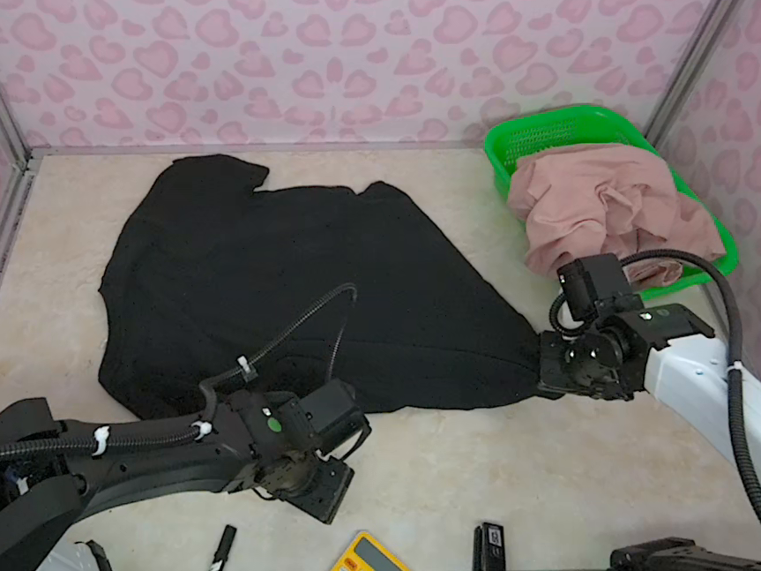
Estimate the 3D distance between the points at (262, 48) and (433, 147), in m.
0.38
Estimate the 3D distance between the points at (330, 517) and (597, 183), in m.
0.56
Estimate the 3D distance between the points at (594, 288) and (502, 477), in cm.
32.1
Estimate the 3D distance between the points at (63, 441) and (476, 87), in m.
0.93
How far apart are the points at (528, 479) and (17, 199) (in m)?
0.95
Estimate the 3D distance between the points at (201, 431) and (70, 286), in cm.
58.8
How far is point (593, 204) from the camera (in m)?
0.91
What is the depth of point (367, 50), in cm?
110.8
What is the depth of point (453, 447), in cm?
88.0
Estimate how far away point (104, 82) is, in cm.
115.6
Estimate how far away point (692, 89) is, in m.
1.13
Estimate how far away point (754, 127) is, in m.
1.00
